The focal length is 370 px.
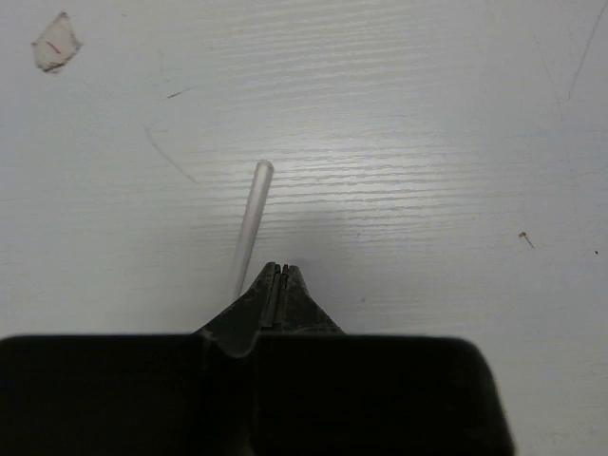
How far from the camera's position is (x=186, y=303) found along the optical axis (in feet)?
0.64

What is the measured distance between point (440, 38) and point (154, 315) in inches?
8.08

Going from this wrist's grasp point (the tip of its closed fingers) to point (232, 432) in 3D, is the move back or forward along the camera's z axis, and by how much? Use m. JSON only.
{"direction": "back", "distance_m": 0.093}

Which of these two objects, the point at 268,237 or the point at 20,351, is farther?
the point at 268,237

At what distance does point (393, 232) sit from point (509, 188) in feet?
0.20

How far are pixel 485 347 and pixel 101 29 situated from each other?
0.26 meters

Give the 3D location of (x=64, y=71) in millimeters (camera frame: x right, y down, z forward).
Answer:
(-123, -85, 195)

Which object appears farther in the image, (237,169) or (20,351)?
(237,169)

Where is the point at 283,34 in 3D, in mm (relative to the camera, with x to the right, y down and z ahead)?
(-7, -101, 190)

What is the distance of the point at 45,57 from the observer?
19.5 centimetres

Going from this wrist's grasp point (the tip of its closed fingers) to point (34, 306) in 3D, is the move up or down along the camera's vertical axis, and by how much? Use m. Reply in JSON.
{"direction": "down", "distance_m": 0.024}

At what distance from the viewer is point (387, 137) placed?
0.19 m

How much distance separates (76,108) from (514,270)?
0.24 m

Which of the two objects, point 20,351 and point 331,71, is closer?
point 20,351

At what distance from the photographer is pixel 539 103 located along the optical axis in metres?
0.18

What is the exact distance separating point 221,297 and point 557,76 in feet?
0.67

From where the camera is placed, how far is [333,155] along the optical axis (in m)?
0.19

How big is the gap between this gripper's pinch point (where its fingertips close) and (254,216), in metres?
0.05

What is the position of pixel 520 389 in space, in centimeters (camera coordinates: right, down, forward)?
(11.5, 8.1, 19.0)

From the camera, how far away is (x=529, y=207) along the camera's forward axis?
7.36 inches

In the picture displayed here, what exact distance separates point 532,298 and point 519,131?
8.5 cm

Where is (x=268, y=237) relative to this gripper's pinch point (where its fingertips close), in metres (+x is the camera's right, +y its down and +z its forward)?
(-0.009, -0.014, 0.044)

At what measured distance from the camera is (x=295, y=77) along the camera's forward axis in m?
0.19

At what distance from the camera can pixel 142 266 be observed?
19.6 cm

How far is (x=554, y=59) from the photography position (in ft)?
0.60
